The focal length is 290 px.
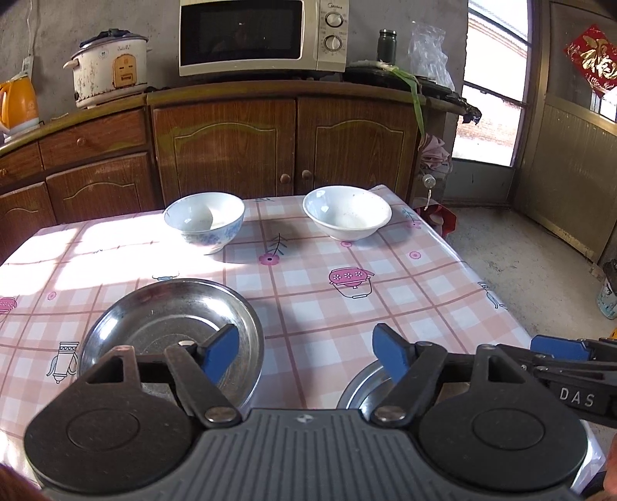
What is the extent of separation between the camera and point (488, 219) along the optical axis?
164.2 centimetres

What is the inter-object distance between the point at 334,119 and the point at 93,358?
73.4 cm

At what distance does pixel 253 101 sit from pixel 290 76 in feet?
0.569

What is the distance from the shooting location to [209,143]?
0.660 m

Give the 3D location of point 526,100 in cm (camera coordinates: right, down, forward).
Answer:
(164.9, -123.1, 141.8)

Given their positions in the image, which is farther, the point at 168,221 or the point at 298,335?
the point at 168,221

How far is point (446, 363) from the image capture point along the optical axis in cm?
8.2

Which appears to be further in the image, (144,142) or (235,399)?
(144,142)

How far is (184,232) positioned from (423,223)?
0.424 meters

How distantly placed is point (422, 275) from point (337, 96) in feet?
1.723

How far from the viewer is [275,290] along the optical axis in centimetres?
38.0

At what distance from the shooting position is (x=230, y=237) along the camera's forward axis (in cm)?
41.2

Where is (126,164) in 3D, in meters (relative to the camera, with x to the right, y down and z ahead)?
(-0.488, -0.267, 0.632)

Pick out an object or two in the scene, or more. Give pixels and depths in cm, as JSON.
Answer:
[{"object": "checked counter", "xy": [385, 292], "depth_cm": 38.3}]

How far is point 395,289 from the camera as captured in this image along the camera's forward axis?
390 mm

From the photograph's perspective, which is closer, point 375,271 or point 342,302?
point 342,302

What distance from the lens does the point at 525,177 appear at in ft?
5.471

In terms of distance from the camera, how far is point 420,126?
695 millimetres
